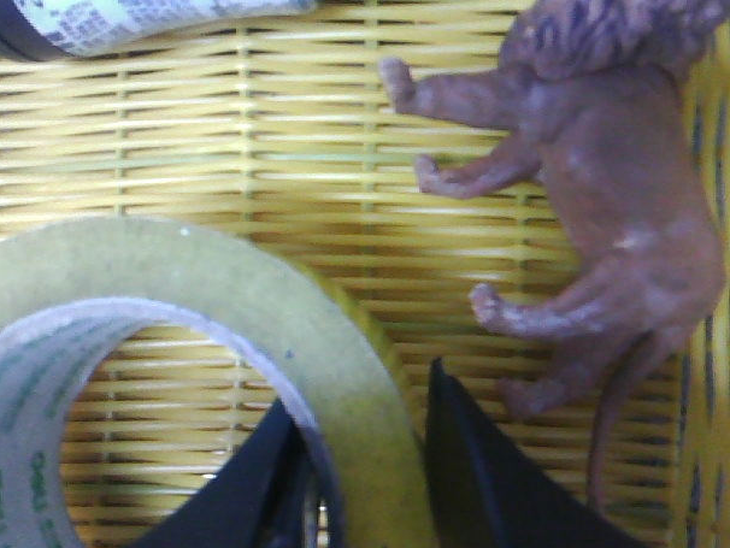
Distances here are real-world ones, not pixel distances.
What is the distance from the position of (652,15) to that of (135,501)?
16.6 cm

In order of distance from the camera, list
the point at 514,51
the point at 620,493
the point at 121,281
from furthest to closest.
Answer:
1. the point at 620,493
2. the point at 514,51
3. the point at 121,281

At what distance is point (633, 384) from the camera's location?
0.452 ft

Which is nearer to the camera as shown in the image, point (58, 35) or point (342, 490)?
point (342, 490)

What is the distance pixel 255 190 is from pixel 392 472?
3.40 inches

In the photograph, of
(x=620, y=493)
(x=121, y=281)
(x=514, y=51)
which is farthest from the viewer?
(x=620, y=493)

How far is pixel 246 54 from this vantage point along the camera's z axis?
158mm

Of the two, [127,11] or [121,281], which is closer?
[121,281]

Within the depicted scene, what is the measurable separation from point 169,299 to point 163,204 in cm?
6.9

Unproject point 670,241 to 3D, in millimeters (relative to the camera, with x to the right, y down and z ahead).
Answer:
(62, -7, 123)

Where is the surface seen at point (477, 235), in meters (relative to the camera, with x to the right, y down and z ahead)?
(0.029, -0.010, 0.153)

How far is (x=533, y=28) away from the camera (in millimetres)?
123

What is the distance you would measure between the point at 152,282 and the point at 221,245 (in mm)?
13

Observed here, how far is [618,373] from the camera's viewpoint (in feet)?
0.453

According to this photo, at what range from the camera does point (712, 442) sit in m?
0.136

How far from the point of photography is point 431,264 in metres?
0.153

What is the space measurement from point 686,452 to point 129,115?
0.545 feet

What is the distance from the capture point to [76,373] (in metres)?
0.145

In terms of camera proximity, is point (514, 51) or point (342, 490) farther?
point (514, 51)

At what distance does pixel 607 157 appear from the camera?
0.120 m

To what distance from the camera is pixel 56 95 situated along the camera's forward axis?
0.164 meters

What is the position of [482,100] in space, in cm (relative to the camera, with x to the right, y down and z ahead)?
(2.4, -3.6, 12.4)

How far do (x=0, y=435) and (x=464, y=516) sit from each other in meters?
0.097
